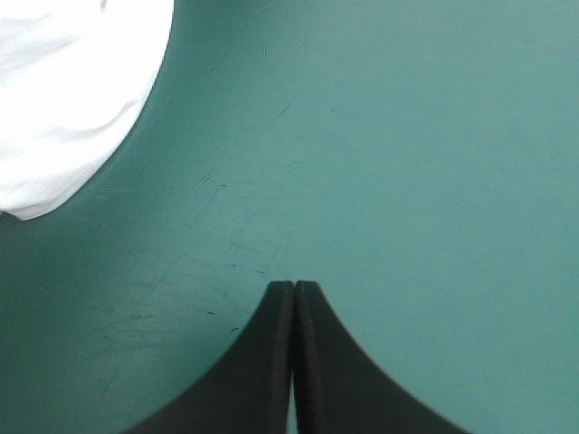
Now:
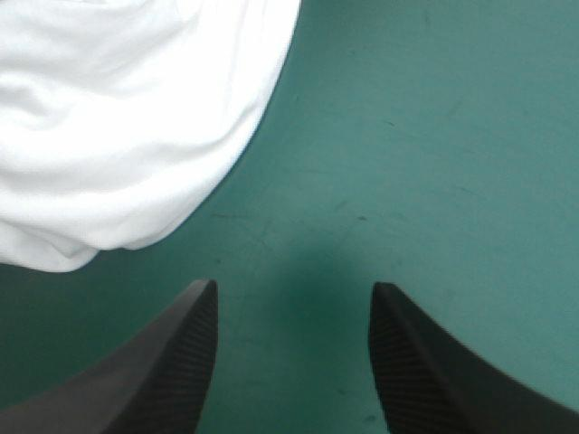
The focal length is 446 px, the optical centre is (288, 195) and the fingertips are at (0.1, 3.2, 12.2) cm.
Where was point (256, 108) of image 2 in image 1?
[136, 102]
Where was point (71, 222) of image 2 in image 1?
out of view
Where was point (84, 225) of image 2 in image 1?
out of view
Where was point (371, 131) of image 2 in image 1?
[227, 123]
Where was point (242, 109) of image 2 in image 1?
[124, 103]
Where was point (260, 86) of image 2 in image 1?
[140, 86]
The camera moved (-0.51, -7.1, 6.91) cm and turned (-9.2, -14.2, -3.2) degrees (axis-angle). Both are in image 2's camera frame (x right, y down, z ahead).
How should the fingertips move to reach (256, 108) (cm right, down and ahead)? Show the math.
Same point in image 1: (136, 102)
Lens distortion: small
With the camera's turn undone = (136, 102) rotated by (9.2, 14.2, 3.2) degrees = (255, 25)
Disparity in y = 25 - 108 = -83 px
Pixels from centre = 25 - 195 = -170 px
Depth = (focal length · move down - pixels from centre · move ahead) / disparity = (446 · (-7.1) - (-170) · 6.91) / (-83) = (-3166.6 - (-1174.7)) / (-83) = -1991.9 / (-83) = 24.0 cm
Right of the camera = (x - centre x) · depth / focal length = (256 - 288) · 24.0 / 446 = -1.7 cm
Down from the camera = (y - centre y) · depth / focal length = (108 - 195) · 24.0 / 446 = -4.7 cm
Offset = (right, down, depth) - fingertips = (-1.7, -4.7, 24.0) - (0.1, 3.2, 12.2) = (-1.8, -7.9, 11.8) cm
Is that point where the fingertips would close? no
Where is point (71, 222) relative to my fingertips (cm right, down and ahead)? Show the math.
Same point in image 1: out of view, so can't triangulate
Depth by eye ≈ 23.2 cm
Right of the camera = (x - centre x) · depth / focal length = (71 - 288) · 23.2 / 446 = -11.3 cm
Down from the camera = (y - centre y) · depth / focal length = (222 - 195) · 23.2 / 446 = 1.4 cm
Offset = (right, down, depth) - fingertips = (-11.3, 1.4, 23.2) - (0.1, 3.2, 12.2) = (-11.4, -1.8, 11.0) cm
Is that point where the fingertips would close? no
